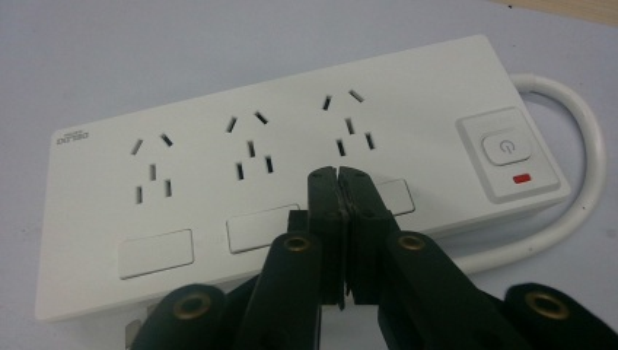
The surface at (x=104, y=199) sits thirteen centimetres from the camera.
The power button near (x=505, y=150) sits thirteen centimetres from the camera.
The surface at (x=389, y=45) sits eighteen centimetres from the camera.
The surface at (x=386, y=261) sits seven centimetres from the camera.
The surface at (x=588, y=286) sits thirteen centimetres from the camera.
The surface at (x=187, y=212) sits thirteen centimetres from the camera.
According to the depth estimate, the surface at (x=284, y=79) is fifteen centimetres from the camera.
